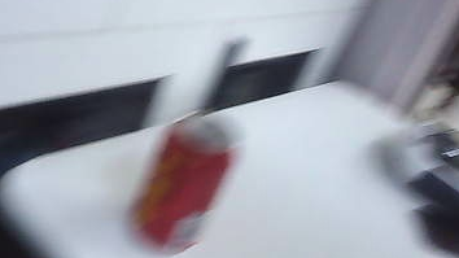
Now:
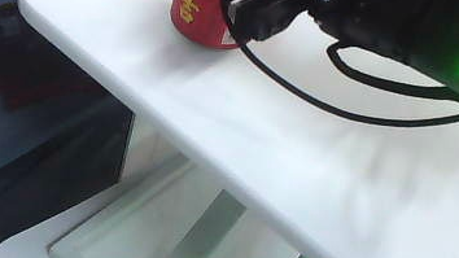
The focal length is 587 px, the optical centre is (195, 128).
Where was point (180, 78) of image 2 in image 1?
out of view
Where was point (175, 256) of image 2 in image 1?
out of view
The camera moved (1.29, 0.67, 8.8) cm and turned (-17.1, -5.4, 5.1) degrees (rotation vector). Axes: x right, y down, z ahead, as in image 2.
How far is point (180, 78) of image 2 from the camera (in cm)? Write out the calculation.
Match in image 1: out of view, so can't triangulate
Estimated depth ≈ 40.2 cm
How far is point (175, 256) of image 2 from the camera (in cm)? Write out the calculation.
Match in image 1: out of view, so can't triangulate
Estimated depth ≈ 68.3 cm
